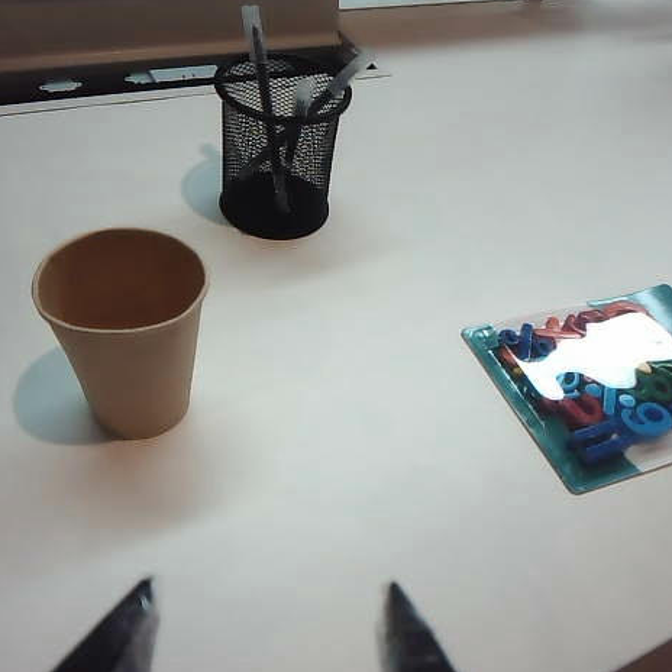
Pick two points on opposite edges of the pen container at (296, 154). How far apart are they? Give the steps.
Actual size ~ 13.0 cm
Edges: (283, 55), (283, 239)
Size in the image = 239 - 55 = 184 px
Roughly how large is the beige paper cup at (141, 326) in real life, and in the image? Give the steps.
Actual size ~ 10.1 cm
Edges: (91, 234), (186, 408)
Size in the image = sqrt((186 - 91)**2 + (408 - 234)**2) = 198 px
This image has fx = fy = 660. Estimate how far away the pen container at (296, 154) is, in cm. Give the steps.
Distance from the camera = focal length * actual size / size in the image = 660 * 13.0 / 184 = 46.6 cm
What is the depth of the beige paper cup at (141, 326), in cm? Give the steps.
Distance from the camera = focal length * actual size / size in the image = 660 * 10.1 / 198 = 33.7 cm
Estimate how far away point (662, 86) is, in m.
0.743
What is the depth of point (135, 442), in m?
0.351
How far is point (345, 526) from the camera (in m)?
0.332
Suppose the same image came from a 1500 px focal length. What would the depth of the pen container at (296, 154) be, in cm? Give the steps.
Distance from the camera = focal length * actual size / size in the image = 1500 * 13.0 / 184 = 106.0 cm
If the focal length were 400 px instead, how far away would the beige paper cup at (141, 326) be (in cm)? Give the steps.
Distance from the camera = focal length * actual size / size in the image = 400 * 10.1 / 198 = 20.4 cm
